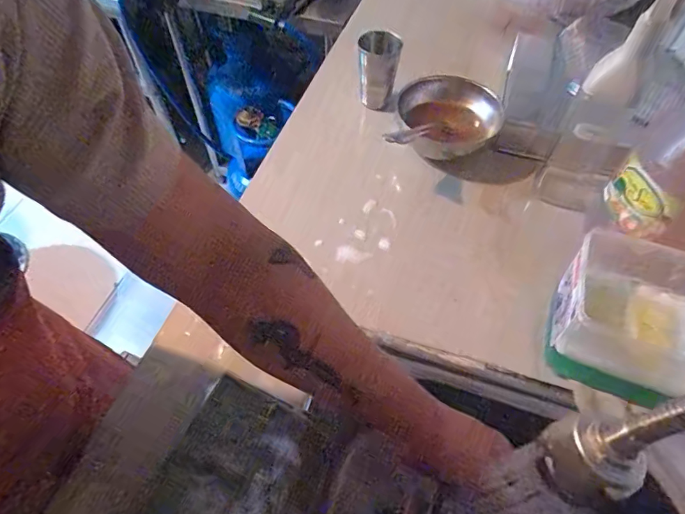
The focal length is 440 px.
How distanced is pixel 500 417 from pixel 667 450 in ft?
0.524

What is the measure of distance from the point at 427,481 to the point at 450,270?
0.257m

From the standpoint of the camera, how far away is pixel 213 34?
4.101 feet

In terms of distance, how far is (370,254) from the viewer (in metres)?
0.552

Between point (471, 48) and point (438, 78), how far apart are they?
2.740 ft

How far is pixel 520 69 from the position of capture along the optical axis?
0.825 metres

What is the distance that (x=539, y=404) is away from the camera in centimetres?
45.2

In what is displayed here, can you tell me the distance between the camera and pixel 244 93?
1.309 meters

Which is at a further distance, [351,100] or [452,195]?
[351,100]

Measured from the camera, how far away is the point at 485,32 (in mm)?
1257

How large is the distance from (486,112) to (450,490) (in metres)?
0.507

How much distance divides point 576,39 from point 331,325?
661 mm

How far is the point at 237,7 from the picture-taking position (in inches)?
43.12

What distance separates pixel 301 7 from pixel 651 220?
3.096ft

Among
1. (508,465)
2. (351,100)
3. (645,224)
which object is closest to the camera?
(508,465)

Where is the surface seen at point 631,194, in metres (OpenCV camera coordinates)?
(0.299, -0.065, 0.451)

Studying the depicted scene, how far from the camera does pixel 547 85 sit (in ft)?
2.591

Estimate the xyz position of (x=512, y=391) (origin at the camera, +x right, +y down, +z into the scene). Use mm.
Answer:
(179, 142, 458)

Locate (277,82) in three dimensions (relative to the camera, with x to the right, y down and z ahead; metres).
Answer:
(-0.184, -0.488, 1.220)

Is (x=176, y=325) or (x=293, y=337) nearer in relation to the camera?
(x=293, y=337)

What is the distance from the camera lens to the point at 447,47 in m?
1.497

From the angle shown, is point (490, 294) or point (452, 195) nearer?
point (490, 294)

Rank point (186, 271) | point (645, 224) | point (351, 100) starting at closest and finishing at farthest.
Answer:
point (186, 271), point (645, 224), point (351, 100)
